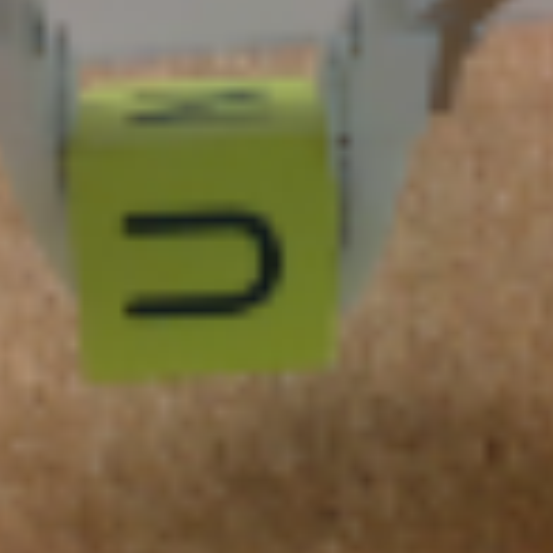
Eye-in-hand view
From the camera's point of view, is the spot at (x=276, y=457) more than 10 centimetres away?
[A] Yes
[B] No
[A] Yes
In three-dimensional space, how far apart are the spot at (x=73, y=513) and the spot at (x=62, y=16)?
[A] 24.3 centimetres
[B] 15.1 centimetres
[B] 15.1 centimetres
Which object lies further away from the lens, the spot at (x=118, y=16) or the spot at (x=73, y=513)?
[A] the spot at (x=73, y=513)
[B] the spot at (x=118, y=16)
[B] the spot at (x=118, y=16)
Could you tell me how far apart the spot at (x=344, y=378) and the spot at (x=355, y=321) really are?
1.7 centimetres.
What depth would a depth sensor at the camera report for the spot at (x=62, y=16)?
[A] 22.3 centimetres
[B] 31.8 centimetres
[B] 31.8 centimetres
How far off is the spot at (x=355, y=321) from whoever took this picture?
[A] 12.7 centimetres
[B] 25.7 centimetres
[C] 52.0 centimetres
[B] 25.7 centimetres
